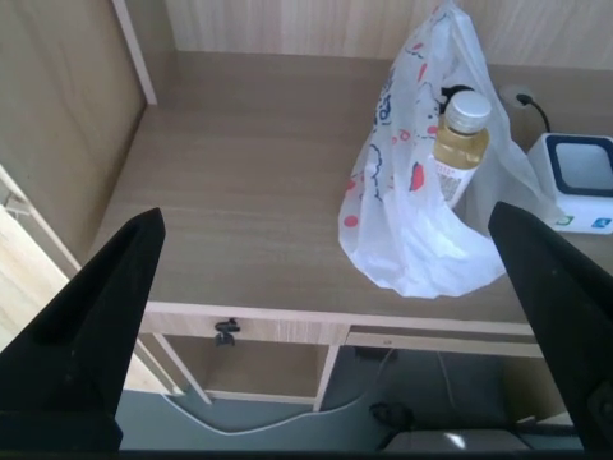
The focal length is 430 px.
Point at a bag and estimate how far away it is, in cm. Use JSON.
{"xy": [420, 249], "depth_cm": 39.9}
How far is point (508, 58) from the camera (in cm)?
67.4
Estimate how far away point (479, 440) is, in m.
1.003
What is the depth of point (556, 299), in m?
0.099
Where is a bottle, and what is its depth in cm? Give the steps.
Position in the image: (462, 138)
Edge pixels: (434, 143), (483, 153)
Apparent size = √((483 - 434)² + (153 - 143)²) = 50 px
True size ≈ 4.8 cm
Depth = focal length · true size / apparent size = 430 · 4.8 / 50 = 41.3 cm
